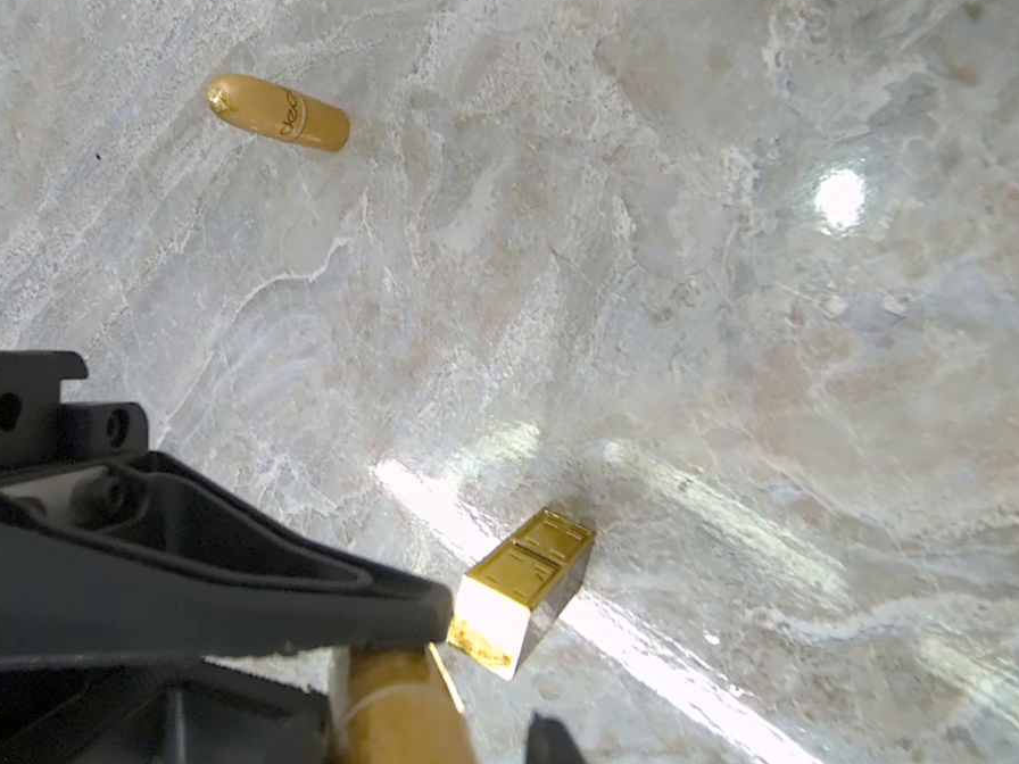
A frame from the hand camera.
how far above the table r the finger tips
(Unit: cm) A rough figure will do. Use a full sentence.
The fingertips are 20 centimeters off the table.
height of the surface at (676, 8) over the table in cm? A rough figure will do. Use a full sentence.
Measured up from the table, the surface at (676, 8) is at 0 centimeters.
